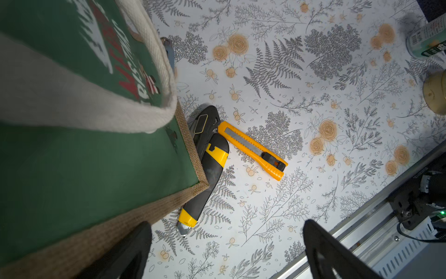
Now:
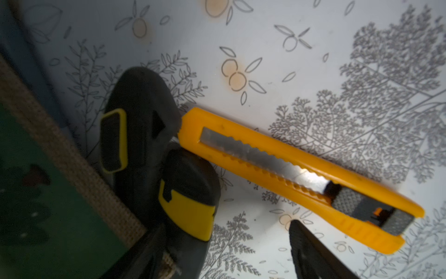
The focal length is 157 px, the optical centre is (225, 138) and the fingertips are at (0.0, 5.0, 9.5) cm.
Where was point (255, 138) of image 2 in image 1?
[241, 133]
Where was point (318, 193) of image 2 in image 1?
[259, 155]
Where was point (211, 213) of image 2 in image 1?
[226, 156]
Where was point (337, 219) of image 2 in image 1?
[264, 163]
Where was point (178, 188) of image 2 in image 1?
[216, 145]
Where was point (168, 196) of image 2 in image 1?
[212, 149]
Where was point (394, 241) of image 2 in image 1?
[281, 173]
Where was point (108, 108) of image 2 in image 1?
[202, 113]
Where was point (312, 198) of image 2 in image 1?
[257, 156]
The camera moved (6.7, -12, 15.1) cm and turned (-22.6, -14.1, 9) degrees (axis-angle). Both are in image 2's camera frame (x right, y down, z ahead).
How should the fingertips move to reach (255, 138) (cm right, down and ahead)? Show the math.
Same point in image 1: (241, 133)
Lens distortion: small
Without the rotation = (241, 133) rotated by (22.6, 14.1, -9) degrees = (280, 58)
Shift in y = 58 - 138 = -80 px
Pixels from centre = 58 - 138 = -80 px
Depth = (focal length · move down - pixels from centre · move ahead) / shift = (157 · (-12) - (-80) · 15.1) / (-80) = (-1884 - (-1208)) / (-80) = -676 / (-80) = 8.4 cm
Right of the camera = (x - centre x) · depth / focal length = (255 - 225) · 8.4 / 157 = 1.6 cm
Down from the camera = (y - centre y) · depth / focal length = (138 - 138) · 8.4 / 157 = 0.0 cm
Offset = (right, down, depth) - fingertips = (1.6, 0.0, 8.4) - (0.0, 5.0, 9.5) = (1.6, -5.0, -1.1) cm
Between the fingers? no
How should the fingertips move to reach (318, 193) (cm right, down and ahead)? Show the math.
Same point in image 1: (259, 155)
Lens distortion: small
Without the rotation = (259, 155) rotated by (22.6, 14.1, -9) degrees = (303, 80)
Shift in y = 80 - 193 = -113 px
Pixels from centre = 80 - 138 = -58 px
Depth = (focal length · move down - pixels from centre · move ahead) / shift = (157 · (-12) - (-58) · 15.1) / (-113) = (-1884 - (-875.8)) / (-113) = -1008.2 / (-113) = 8.9 cm
Right of the camera ≈ 5.3 cm
Down from the camera ≈ 2.9 cm
Offset = (right, down, depth) - fingertips = (5.3, 2.9, 8.9) - (0.0, 5.0, 9.5) = (5.3, -2.1, -0.6) cm
Between the fingers? no
